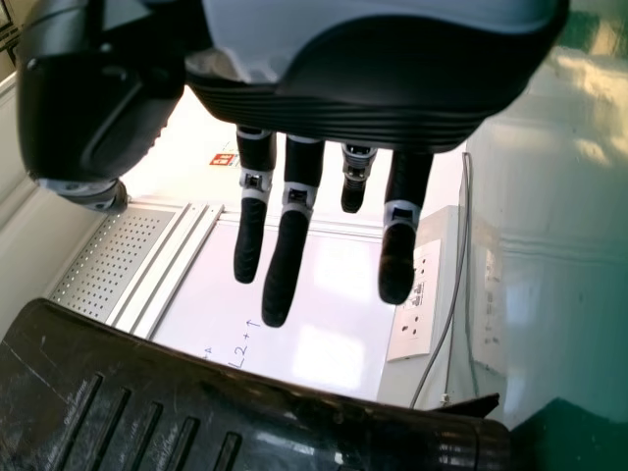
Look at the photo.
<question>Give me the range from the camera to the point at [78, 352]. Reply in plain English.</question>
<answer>The point at [78, 352] lies at roughly 13.4 centimeters from the camera.</answer>
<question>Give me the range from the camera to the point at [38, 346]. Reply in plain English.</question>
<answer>The point at [38, 346] lies at roughly 13.6 centimeters from the camera.</answer>
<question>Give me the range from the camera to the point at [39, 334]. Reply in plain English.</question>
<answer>The point at [39, 334] lies at roughly 14.1 centimeters from the camera.</answer>
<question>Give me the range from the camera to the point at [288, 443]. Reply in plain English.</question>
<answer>The point at [288, 443] lies at roughly 10.6 centimeters from the camera.</answer>
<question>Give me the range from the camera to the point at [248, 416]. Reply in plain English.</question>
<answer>The point at [248, 416] lies at roughly 11.3 centimeters from the camera.</answer>
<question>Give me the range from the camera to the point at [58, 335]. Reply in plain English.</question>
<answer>The point at [58, 335] lies at roughly 14.1 centimeters from the camera.</answer>
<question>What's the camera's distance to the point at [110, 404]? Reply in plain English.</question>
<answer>The point at [110, 404] has a depth from the camera of 11.8 centimeters.</answer>
